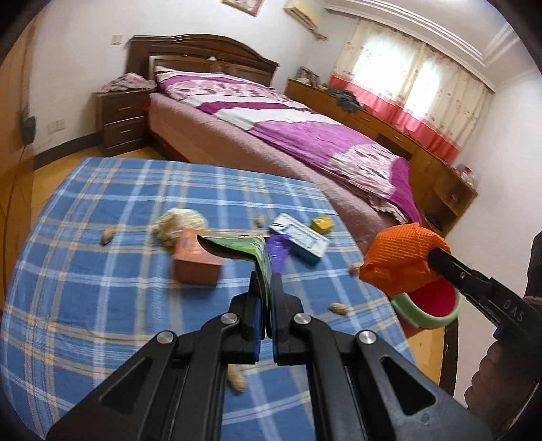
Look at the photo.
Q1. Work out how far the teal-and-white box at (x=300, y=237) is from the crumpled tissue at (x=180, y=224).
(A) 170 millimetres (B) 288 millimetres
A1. A

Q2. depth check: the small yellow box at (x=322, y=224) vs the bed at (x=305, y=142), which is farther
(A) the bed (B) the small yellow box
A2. A

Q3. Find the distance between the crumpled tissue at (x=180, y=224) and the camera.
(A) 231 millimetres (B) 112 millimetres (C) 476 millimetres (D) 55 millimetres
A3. A

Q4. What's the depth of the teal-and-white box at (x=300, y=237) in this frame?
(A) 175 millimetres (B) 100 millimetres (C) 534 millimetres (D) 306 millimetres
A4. D

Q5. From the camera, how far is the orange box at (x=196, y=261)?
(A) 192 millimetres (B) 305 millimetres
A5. A

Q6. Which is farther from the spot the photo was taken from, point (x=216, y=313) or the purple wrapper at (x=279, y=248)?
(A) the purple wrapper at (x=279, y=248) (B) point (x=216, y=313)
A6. A

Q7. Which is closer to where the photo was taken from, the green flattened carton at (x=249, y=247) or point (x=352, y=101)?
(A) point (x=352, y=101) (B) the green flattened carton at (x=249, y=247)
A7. B

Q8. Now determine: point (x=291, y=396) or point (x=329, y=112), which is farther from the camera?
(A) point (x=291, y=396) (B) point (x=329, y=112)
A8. B

